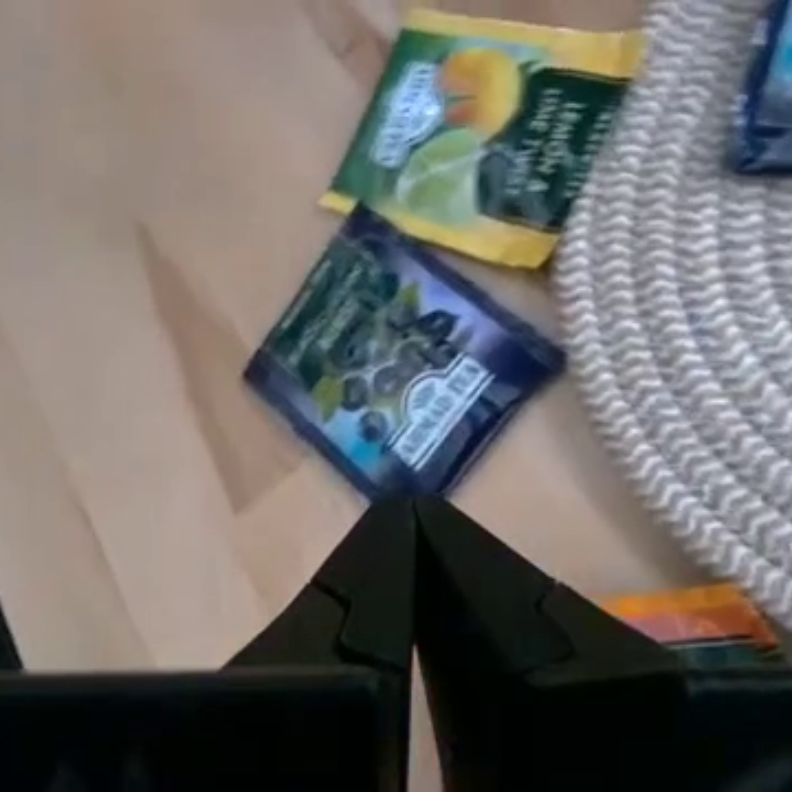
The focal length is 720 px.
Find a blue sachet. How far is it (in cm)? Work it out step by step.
Pixel: (399, 366)
Opposite edges: (330, 459), (465, 280)
Apparent span = √((465 − 330)² + (459 − 280)²) = 224 px
Real span ≈ 6.3 cm
Distance = focal length × real span / apparent span = 720 × 6.3 / 224 = 20.2 cm
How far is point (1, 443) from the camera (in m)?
0.272
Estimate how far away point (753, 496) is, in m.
0.157
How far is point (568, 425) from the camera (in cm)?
18.1
